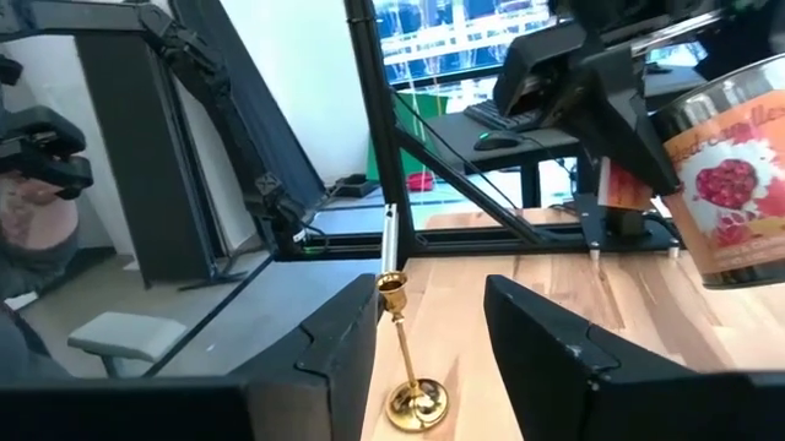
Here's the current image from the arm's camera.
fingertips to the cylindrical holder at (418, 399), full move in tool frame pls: 8mm to the right, 268mm down, 228mm forward
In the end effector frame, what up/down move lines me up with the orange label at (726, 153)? 23mm up
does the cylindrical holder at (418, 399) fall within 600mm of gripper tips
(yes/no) Yes
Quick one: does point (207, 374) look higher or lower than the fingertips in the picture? Lower
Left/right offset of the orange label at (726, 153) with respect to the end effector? 132mm to the right
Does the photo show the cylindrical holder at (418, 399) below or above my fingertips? Below
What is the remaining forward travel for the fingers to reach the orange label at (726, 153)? 76mm
